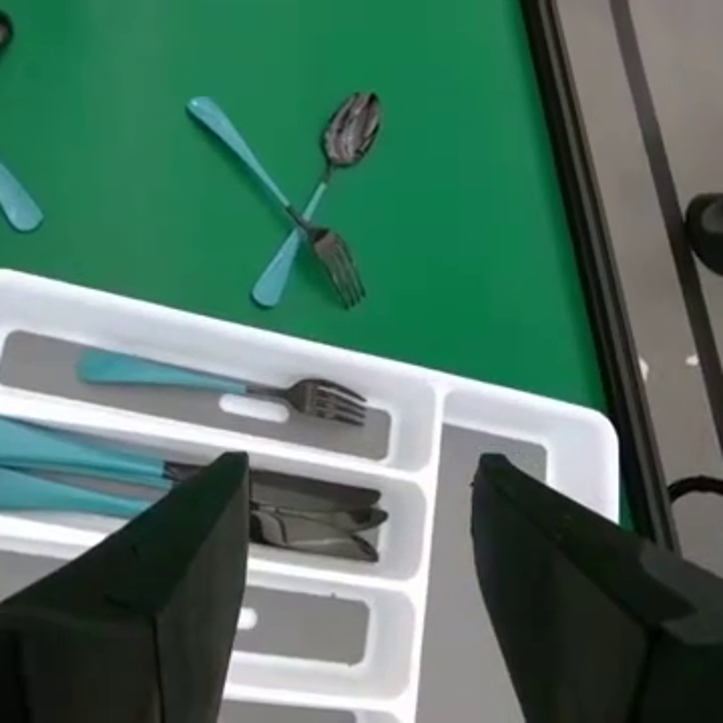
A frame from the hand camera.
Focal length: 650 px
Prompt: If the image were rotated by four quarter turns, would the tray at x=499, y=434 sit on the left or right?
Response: right

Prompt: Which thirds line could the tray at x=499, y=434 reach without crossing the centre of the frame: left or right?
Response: right

